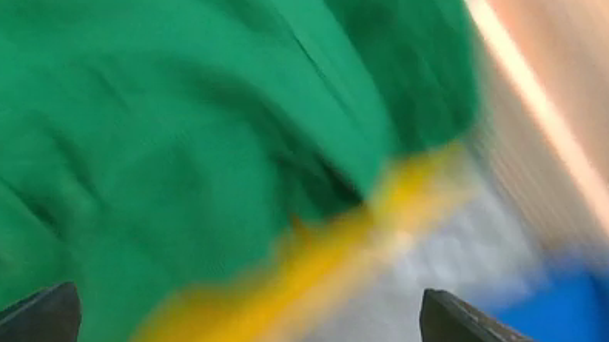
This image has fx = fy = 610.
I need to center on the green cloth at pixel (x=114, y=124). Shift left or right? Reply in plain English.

My answer: left.

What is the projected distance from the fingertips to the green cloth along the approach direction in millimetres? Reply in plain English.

Roughly 73 millimeters.

